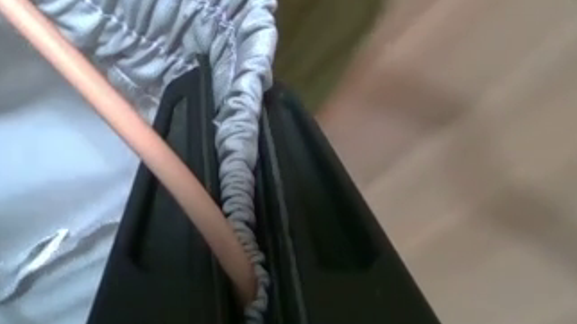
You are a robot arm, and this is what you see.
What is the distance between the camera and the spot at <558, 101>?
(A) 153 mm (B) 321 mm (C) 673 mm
(C)
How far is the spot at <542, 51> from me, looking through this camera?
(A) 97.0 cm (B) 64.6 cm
(B)
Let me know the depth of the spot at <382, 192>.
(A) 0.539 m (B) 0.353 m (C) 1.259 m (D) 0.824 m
(D)
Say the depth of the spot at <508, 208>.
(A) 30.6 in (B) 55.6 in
(A)
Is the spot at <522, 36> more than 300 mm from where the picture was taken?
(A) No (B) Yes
(B)
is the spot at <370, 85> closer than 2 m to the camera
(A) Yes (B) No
(A)
